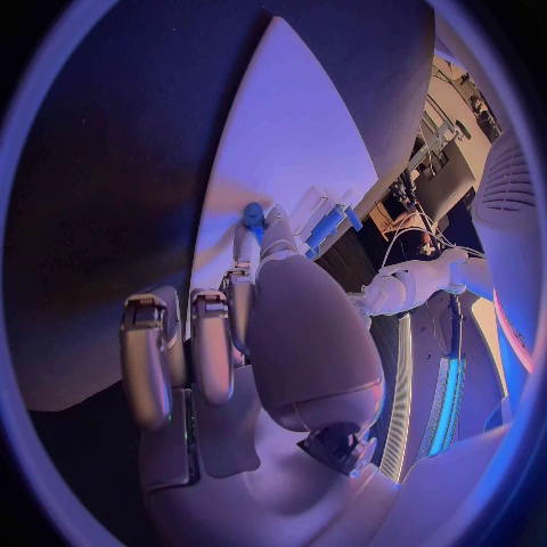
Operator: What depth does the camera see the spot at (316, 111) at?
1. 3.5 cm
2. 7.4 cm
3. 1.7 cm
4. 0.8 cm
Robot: 2
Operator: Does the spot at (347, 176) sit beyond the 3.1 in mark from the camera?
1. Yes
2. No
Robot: 1
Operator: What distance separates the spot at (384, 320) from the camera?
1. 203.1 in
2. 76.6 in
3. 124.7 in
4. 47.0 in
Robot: 2
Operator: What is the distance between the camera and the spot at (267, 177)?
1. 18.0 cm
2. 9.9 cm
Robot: 2
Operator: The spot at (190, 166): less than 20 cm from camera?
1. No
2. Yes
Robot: 2
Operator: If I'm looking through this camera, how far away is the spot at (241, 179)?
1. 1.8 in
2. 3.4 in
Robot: 2
